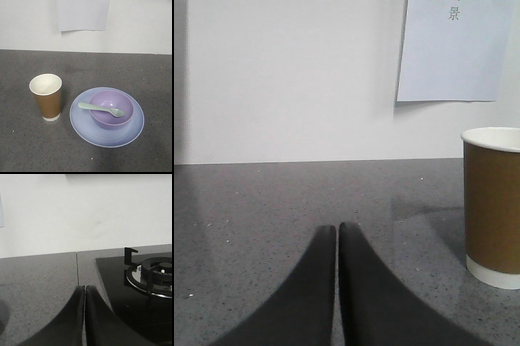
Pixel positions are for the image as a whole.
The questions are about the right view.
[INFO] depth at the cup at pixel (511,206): 293 mm
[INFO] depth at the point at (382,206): 484 mm
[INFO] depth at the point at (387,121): 679 mm
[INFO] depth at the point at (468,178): 322 mm
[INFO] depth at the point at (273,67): 622 mm
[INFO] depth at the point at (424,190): 545 mm
